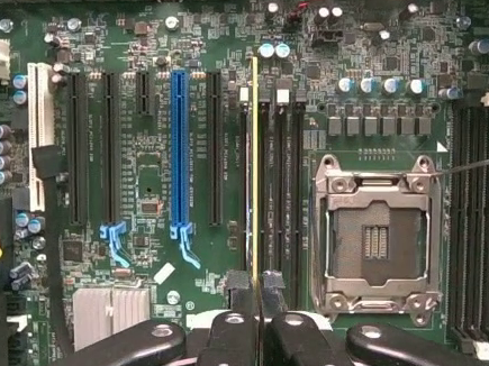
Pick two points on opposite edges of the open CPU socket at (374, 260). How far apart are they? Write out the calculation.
True size ≈ 8.4 cm
Opposite edges: (374, 313), (376, 172)
Size in the image = √((376 − 374)² + (313 − 172)²) = 141 px
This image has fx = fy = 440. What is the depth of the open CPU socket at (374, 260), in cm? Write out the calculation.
Depth = focal length × true size / size in the image = 440 × 8.4 / 141 = 26.2 cm
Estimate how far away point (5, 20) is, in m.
0.265
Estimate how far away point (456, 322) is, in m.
0.263
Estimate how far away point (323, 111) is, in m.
0.264
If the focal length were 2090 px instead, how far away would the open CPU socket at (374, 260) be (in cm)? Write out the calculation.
Depth = focal length × true size / size in the image = 2090 × 8.4 / 141 = 124.5 cm
